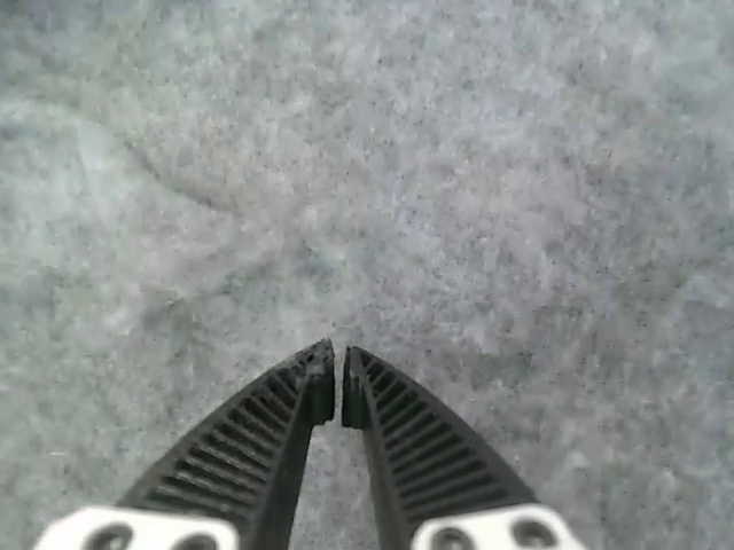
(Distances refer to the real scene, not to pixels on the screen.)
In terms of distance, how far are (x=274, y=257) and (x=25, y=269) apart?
0.214ft

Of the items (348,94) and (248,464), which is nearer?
(248,464)

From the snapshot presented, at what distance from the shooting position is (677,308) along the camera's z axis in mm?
142

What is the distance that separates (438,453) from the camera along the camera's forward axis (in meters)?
0.093

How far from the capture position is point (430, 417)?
0.103 m

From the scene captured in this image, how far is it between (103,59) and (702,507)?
20.2 centimetres

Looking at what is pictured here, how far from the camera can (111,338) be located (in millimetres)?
136

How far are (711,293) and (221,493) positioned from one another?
0.134 meters

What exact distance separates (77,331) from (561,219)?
0.133 m

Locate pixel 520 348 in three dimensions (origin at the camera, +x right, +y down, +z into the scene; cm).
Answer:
(3.8, 2.0, 13.9)

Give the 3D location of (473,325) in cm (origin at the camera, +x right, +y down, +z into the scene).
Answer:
(2.6, 1.4, 13.9)

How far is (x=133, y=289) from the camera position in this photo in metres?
0.137

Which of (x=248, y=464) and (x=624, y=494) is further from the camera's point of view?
(x=624, y=494)

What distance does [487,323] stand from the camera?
140 mm

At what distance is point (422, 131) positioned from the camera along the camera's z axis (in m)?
0.145

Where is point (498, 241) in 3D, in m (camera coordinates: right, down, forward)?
(0.033, -0.009, 0.142)

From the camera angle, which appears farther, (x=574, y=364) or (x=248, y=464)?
(x=574, y=364)

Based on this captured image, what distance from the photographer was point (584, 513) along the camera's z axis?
135 millimetres

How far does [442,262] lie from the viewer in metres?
0.141

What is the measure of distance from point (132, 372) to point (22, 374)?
0.094ft
